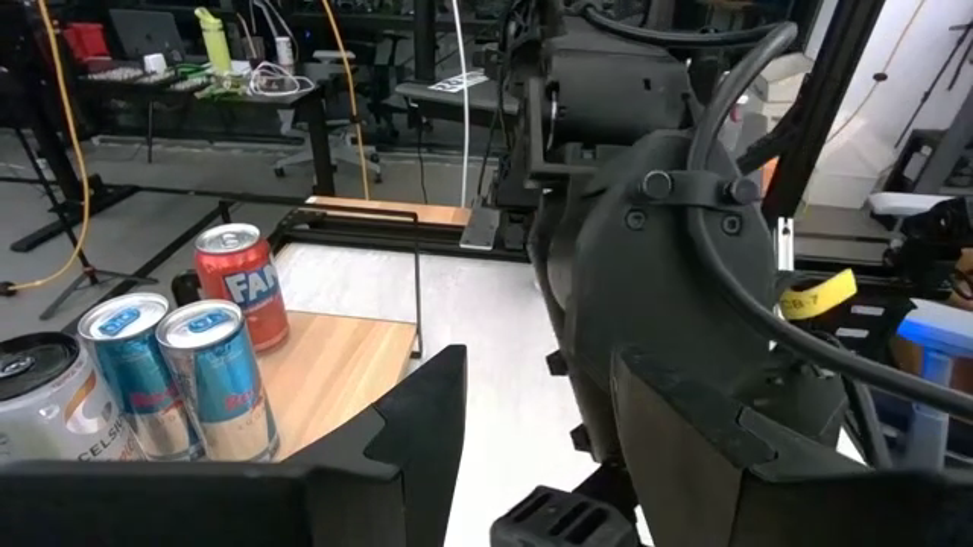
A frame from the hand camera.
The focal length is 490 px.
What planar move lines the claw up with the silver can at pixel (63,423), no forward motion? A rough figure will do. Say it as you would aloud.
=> Left: nine inches / down: four inches.
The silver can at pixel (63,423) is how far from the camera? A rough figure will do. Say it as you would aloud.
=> Ten inches.
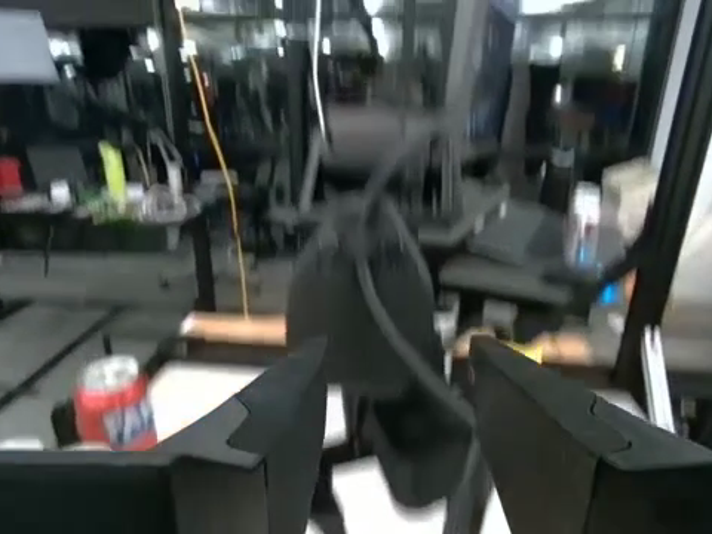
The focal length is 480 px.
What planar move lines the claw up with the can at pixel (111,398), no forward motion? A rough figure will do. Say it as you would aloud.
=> Left: nine inches / down: eight inches.
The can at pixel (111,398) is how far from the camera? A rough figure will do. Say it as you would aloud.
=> Seventeen inches.
